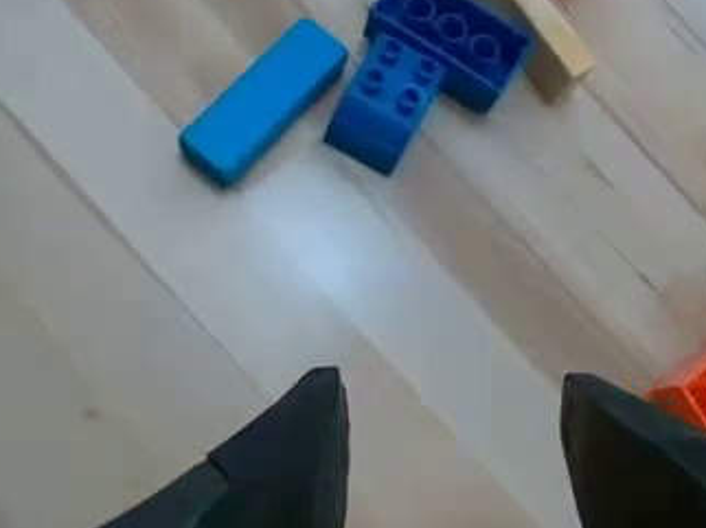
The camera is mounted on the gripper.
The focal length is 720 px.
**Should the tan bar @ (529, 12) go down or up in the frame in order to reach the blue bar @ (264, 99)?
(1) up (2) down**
(2)

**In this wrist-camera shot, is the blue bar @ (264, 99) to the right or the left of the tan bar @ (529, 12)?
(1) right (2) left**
(2)

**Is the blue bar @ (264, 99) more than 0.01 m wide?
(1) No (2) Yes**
(2)

